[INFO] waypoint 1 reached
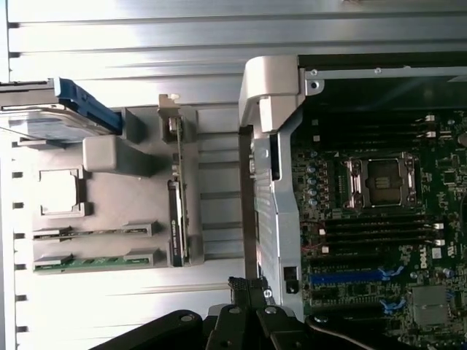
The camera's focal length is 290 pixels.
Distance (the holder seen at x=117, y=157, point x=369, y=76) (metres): 0.210
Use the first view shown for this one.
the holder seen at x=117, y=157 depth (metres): 0.235
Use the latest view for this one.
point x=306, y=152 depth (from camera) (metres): 0.365
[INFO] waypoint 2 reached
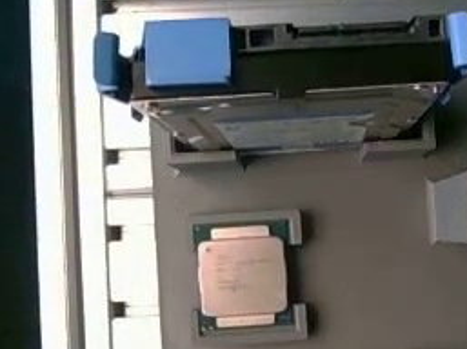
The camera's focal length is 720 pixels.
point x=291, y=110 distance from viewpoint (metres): 0.245
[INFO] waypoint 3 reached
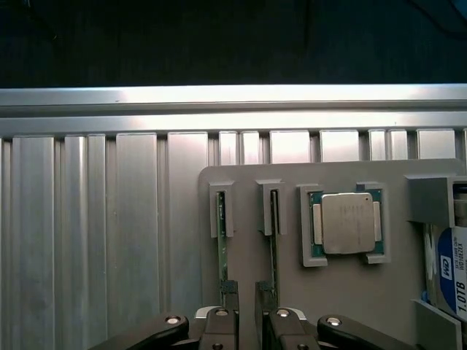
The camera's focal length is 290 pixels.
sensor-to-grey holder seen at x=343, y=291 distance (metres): 0.215
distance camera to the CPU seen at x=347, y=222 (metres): 0.203
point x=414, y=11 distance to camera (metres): 1.143
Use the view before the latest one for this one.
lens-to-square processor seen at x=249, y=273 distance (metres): 0.353
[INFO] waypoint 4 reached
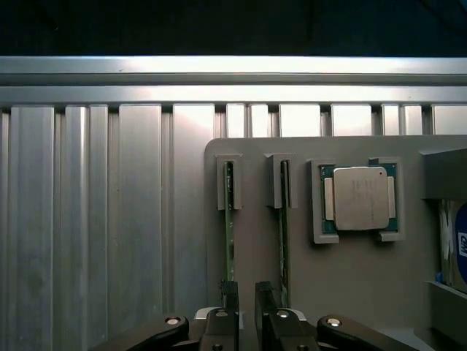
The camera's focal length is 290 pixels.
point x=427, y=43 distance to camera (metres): 1.125
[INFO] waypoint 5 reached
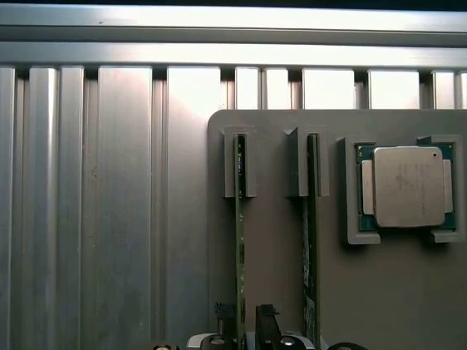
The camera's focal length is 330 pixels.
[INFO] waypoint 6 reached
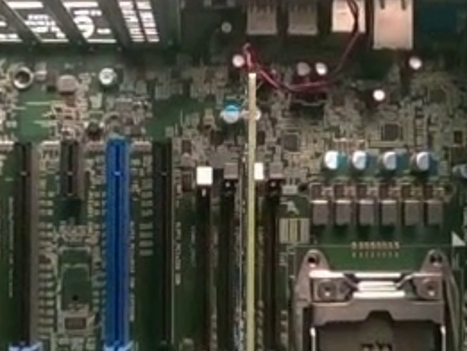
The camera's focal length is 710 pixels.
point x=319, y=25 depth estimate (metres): 0.313
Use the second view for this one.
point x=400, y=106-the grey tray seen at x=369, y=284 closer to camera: point x=400, y=106
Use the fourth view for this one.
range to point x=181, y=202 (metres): 0.212
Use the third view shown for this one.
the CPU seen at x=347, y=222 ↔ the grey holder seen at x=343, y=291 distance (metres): 0.055
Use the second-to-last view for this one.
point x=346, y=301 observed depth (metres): 0.179
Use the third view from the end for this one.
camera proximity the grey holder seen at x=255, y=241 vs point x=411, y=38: grey holder seen at x=255, y=241
